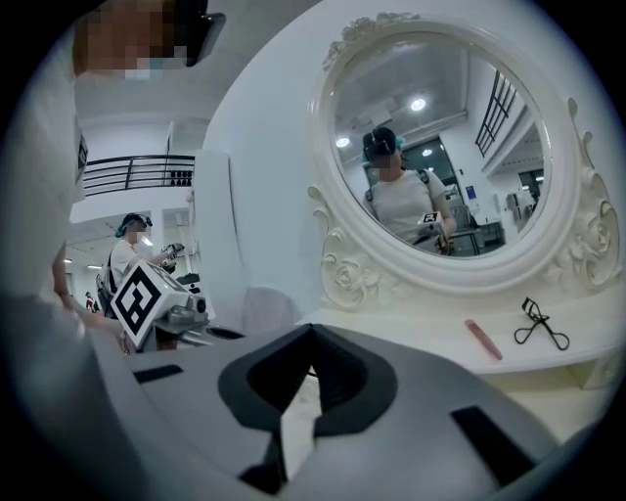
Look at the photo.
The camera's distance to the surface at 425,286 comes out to 21 cm.
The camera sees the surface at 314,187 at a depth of 33 cm.
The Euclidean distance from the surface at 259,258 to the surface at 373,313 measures 59 cm.
